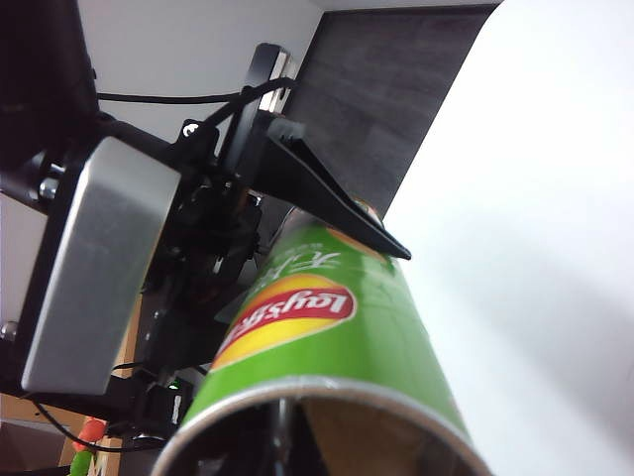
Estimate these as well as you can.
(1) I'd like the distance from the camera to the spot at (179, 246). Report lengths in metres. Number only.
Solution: 0.199
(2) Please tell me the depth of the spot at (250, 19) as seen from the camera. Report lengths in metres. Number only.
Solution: 2.665
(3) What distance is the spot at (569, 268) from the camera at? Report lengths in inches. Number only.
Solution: 13.4
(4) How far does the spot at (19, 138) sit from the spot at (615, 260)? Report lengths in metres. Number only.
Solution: 0.354
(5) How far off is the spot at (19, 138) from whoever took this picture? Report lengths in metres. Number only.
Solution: 0.186
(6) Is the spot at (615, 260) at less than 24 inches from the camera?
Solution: Yes.
